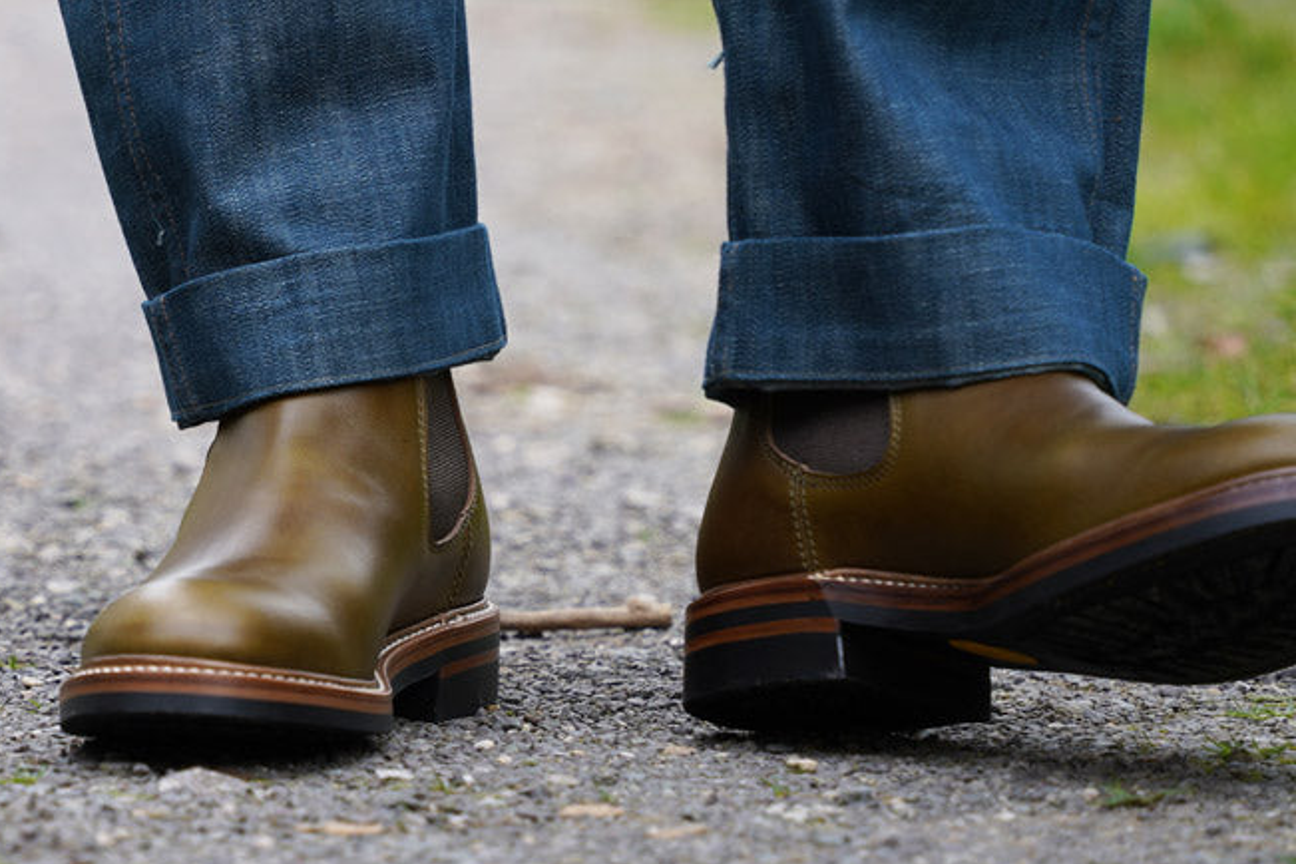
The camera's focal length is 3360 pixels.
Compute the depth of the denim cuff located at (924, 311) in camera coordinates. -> 5.0 feet
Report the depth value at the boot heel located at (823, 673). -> 5.1 feet
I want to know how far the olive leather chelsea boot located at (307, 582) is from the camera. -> 5.0 feet
